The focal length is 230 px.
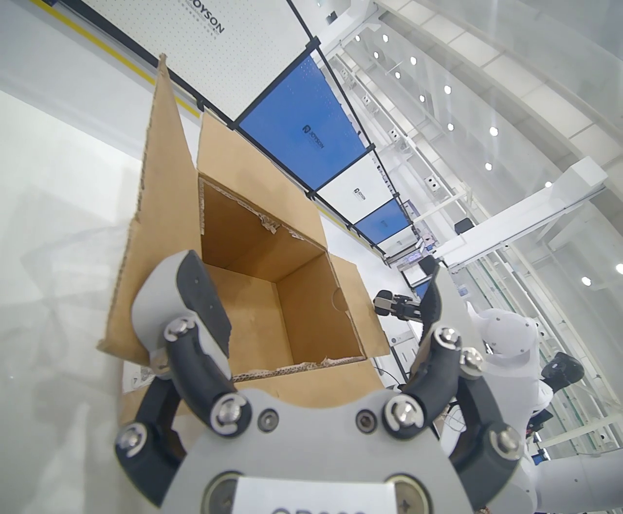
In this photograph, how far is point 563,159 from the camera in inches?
171.36

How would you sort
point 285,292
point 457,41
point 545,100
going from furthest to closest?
point 457,41 → point 545,100 → point 285,292

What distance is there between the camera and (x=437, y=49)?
552.3 centimetres

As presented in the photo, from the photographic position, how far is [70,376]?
8.21 inches

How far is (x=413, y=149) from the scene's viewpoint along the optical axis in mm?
6372

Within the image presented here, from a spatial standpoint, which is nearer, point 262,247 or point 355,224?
point 262,247

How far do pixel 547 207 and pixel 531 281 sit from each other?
83.88 inches

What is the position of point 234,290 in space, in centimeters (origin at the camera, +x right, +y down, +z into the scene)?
(-15.4, 6.3, 43.6)

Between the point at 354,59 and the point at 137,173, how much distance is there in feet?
27.840

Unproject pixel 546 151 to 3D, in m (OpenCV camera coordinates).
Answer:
(4.962, -2.283, 4.628)

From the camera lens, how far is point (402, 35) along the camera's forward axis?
19.588 feet

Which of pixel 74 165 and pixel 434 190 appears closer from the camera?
pixel 74 165

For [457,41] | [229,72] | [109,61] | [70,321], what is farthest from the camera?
[457,41]

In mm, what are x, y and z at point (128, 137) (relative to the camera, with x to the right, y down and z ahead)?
(-1052, -663, 1230)

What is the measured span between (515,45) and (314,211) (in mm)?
6731

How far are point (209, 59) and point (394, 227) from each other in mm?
4168

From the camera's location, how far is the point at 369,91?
20.915 feet

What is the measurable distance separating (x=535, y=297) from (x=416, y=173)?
4492 millimetres

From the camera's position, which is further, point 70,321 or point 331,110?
point 331,110

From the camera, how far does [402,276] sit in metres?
6.418

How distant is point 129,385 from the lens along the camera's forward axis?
0.236m

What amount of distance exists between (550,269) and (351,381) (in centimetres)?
801.5

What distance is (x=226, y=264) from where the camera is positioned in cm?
43.1
